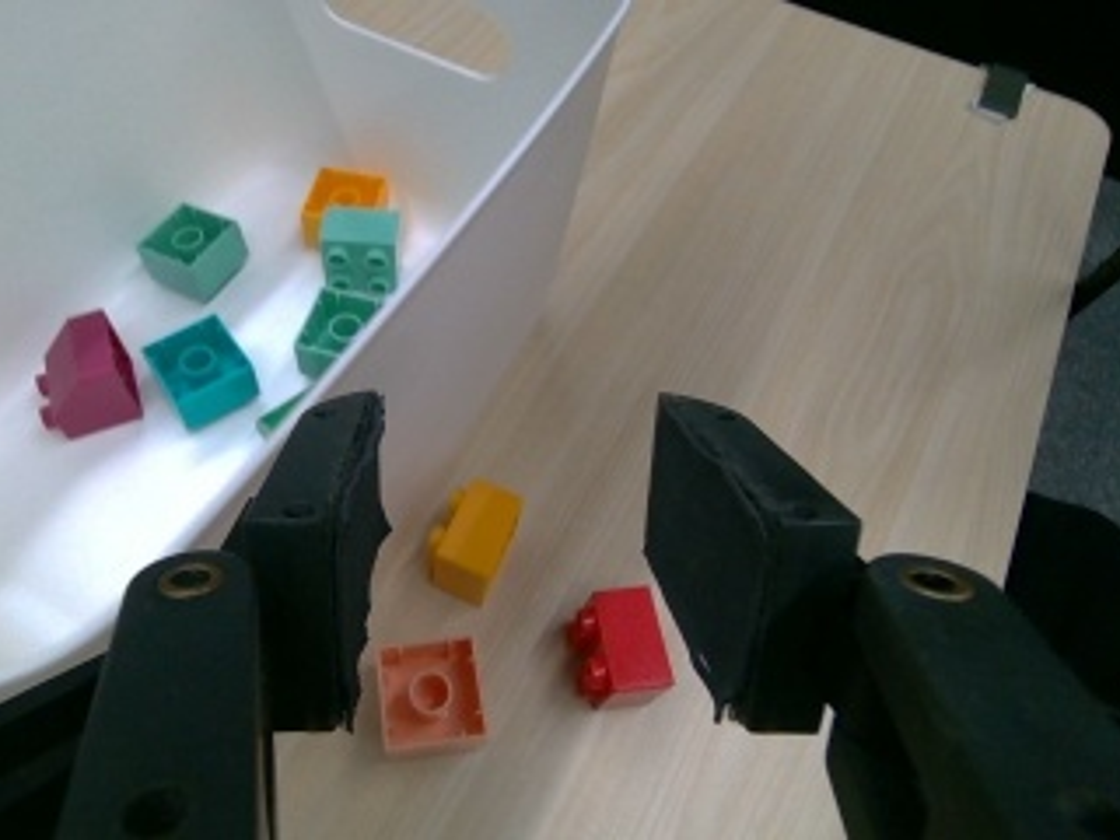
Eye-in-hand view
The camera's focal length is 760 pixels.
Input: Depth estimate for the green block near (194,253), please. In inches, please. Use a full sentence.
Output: Looking through the camera, the green block near (194,253) is about 12.5 in away.
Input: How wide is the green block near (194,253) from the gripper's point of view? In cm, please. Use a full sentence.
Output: For the green block near (194,253), the width is 3.8 cm.
